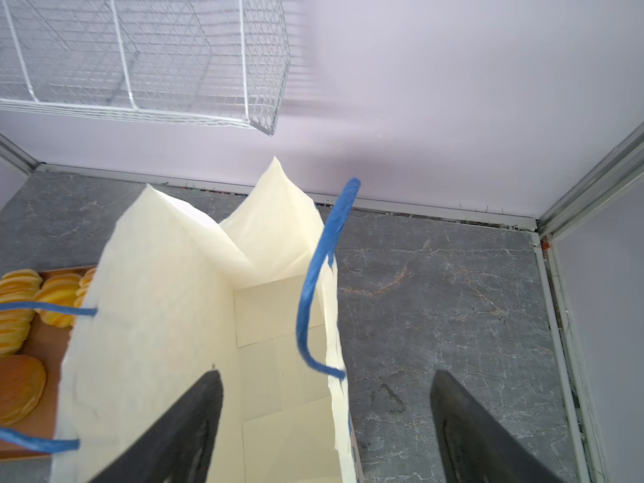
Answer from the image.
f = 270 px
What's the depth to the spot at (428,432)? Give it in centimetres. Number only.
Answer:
37.0
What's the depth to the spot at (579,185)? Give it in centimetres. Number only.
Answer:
42.3
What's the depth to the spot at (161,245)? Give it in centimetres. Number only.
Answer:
24.7
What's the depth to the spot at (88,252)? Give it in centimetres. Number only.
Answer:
54.4
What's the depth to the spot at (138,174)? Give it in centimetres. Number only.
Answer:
63.2
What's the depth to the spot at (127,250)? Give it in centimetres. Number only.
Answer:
21.5
